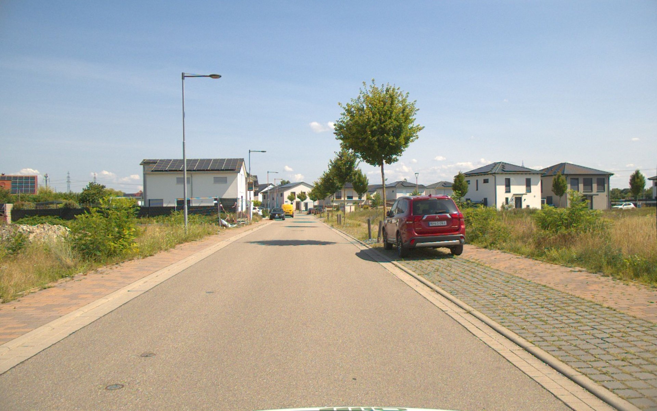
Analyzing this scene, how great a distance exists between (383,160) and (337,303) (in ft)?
45.1

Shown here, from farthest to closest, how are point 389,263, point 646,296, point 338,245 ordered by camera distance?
point 338,245 > point 389,263 > point 646,296

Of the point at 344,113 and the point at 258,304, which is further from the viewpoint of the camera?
the point at 344,113

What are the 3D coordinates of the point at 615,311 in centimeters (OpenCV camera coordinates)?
(380, 141, 747)

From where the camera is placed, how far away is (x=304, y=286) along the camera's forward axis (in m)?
10.3

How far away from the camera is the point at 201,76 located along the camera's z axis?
22.5 meters

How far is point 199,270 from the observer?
12847mm

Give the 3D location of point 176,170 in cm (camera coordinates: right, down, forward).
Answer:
(-1937, -375, 6796)

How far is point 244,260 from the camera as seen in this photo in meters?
15.1

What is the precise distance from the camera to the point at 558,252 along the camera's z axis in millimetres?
13177

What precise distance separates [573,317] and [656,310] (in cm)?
123

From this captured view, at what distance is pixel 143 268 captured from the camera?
12.8 meters

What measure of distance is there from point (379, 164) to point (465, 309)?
552 inches

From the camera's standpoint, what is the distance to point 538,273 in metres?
11.1

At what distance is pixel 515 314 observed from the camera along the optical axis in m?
7.60

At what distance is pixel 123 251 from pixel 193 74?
385 inches

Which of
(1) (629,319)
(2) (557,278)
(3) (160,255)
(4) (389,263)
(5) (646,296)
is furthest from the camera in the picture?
(3) (160,255)

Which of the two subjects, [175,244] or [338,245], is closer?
[175,244]

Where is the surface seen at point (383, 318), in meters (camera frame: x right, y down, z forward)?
(0.67, 1.49, 7.49)

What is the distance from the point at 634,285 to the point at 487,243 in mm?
8560

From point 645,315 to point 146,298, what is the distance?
7.33 metres

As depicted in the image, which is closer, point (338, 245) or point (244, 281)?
point (244, 281)

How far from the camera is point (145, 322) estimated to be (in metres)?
7.19
